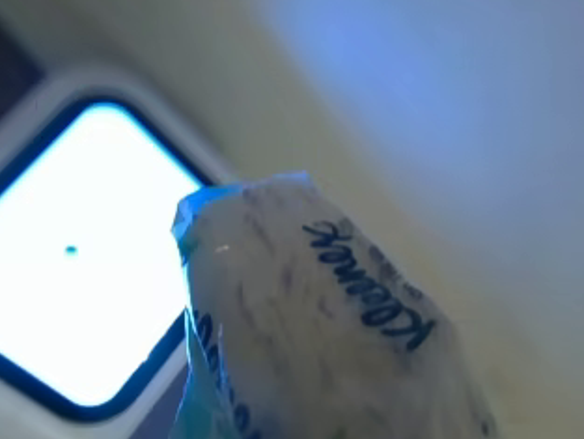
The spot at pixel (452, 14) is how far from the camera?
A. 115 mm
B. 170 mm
B. 170 mm
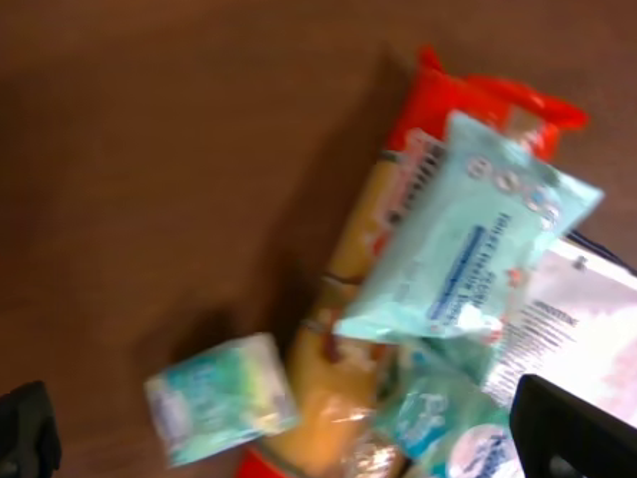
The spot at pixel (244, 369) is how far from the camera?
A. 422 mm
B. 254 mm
B. 254 mm
